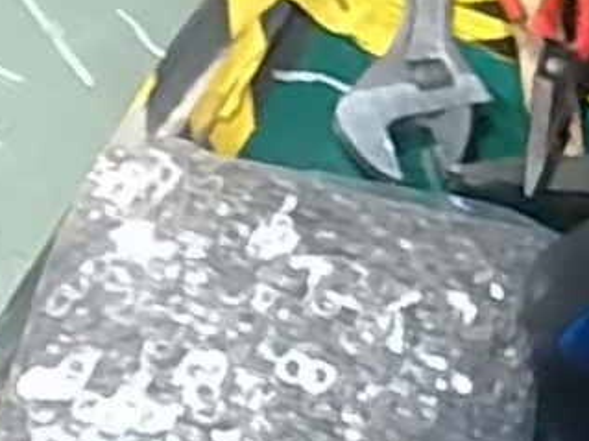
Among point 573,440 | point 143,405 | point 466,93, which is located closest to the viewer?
point 143,405

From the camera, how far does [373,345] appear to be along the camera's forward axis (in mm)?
559

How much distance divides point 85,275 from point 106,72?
0.945 meters

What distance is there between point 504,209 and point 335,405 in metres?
0.150

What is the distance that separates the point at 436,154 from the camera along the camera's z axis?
659 mm

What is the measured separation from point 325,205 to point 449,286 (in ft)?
0.225

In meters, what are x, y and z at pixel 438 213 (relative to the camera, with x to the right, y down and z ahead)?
(0.067, -0.004, 0.624)

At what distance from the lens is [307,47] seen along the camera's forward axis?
691 mm

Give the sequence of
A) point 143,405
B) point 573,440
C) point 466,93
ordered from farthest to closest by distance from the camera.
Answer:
point 466,93 > point 573,440 > point 143,405

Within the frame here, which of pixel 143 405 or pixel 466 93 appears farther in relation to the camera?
pixel 466 93

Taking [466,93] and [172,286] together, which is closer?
[172,286]

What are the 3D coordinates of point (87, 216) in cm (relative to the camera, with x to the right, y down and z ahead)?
(-9.6, -0.2, 60.7)

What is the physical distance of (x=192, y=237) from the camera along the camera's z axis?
0.591 meters

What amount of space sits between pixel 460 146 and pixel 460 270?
3.46 inches

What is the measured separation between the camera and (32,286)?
595 millimetres

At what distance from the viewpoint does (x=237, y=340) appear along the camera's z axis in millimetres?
556

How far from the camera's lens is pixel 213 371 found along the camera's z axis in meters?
0.546

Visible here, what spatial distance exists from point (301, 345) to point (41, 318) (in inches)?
4.54

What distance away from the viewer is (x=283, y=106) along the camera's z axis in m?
0.675

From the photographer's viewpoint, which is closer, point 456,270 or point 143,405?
point 143,405

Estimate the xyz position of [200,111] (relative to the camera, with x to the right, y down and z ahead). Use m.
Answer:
(-0.047, -0.055, 0.658)

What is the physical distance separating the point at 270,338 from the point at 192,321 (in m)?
0.034

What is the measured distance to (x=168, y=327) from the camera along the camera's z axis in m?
0.560
